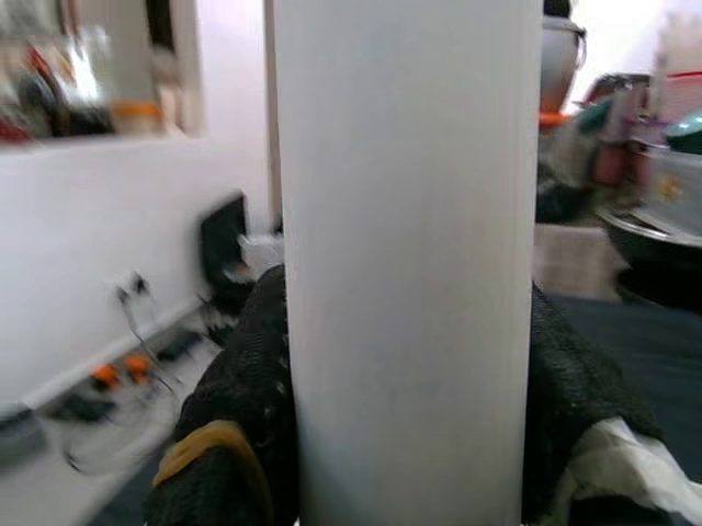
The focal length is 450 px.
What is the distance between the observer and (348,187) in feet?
0.18

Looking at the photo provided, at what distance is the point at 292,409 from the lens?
0.06m

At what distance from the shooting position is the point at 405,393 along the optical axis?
0.06 m

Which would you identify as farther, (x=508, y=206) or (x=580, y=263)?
(x=580, y=263)

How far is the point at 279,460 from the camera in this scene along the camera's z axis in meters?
0.06

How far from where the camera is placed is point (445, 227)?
5.3cm

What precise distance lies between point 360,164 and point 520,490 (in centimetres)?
4.9

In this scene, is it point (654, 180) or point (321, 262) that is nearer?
point (321, 262)

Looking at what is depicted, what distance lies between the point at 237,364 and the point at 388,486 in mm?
26

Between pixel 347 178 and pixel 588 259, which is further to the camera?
pixel 588 259

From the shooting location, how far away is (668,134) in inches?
33.49

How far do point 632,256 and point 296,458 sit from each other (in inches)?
38.36

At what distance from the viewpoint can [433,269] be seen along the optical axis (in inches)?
2.14

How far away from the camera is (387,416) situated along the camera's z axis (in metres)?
0.06

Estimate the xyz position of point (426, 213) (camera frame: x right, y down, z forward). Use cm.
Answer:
(0.9, -0.5, 5.3)

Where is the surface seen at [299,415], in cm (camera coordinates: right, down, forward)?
(-0.7, 2.2, 6.2)

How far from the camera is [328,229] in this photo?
2.22 inches

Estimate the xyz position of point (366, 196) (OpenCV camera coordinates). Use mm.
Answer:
(2, -7, 55)

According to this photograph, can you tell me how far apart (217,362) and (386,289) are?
0.03 metres

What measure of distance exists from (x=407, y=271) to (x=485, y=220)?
1.1 cm
